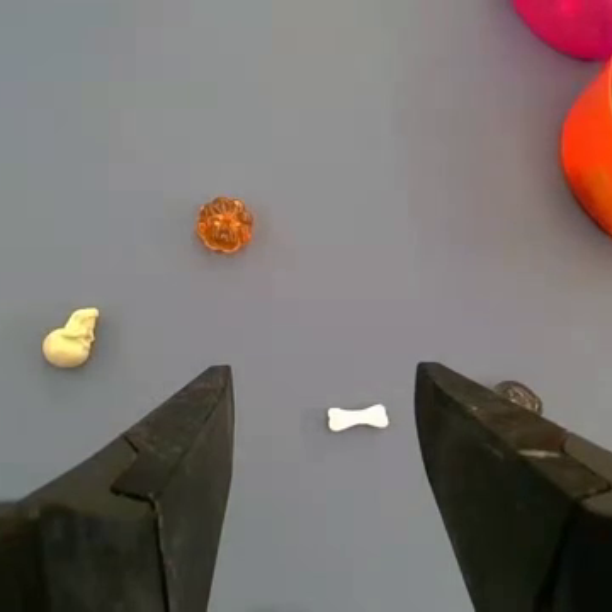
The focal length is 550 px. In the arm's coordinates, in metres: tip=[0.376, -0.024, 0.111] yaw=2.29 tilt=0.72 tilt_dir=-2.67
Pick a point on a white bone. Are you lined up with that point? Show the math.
White bone: at (371, 417)
Going straight down, the gripper lands at: (237, 441)
Error right in the image ≈ 0.054 m
Error up in the image ≈ 0.010 m
Image right, in the arm's axes = (cos(yaw), sin(yaw)) = (cos(2.29), sin(2.29)) = (-0.659, 0.752)
Image up, in the arm's axes = (-sin(yaw), cos(yaw)) = (-0.752, -0.659)
Move = error right * image right + error up * image up = 0.054 * (-0.659, 0.752) + 0.010 * (-0.752, -0.659) = (-0.043, 0.034) m
Target = tip + move = (0.376, -0.024) + (-0.043, 0.034) = (0.333, 0.010) m
Distance to move = sqrt((-0.043)^2 + 0.034^2) = 0.055 m
Lined up (within 0.02 m)? 0.055 >= 0.02, so no
